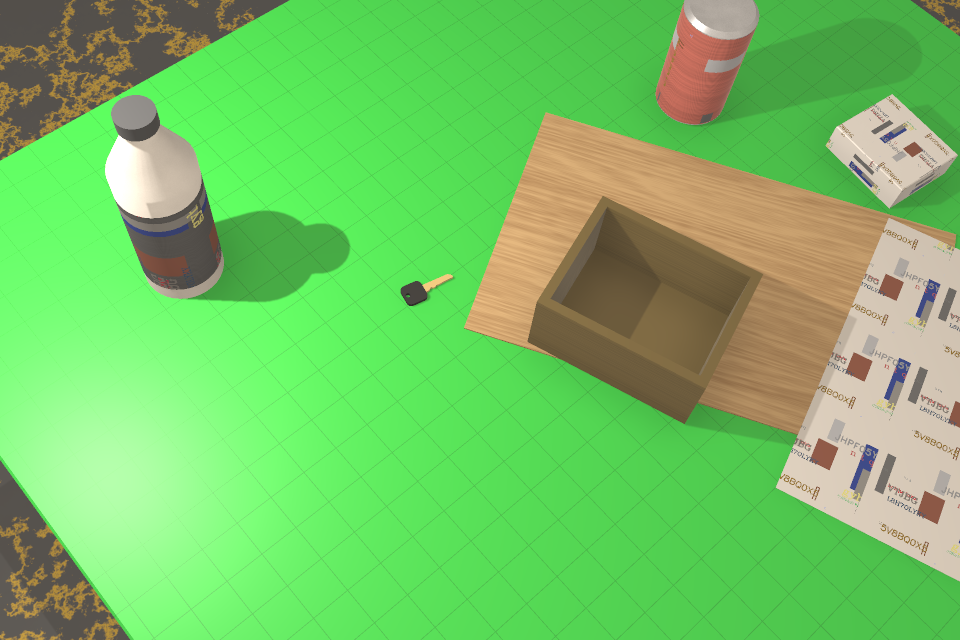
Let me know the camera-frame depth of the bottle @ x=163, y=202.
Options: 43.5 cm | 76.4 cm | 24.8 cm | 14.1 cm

76.4 cm

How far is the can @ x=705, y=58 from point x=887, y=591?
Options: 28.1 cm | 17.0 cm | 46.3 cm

46.3 cm

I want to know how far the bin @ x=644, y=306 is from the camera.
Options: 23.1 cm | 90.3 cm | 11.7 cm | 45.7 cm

90.3 cm

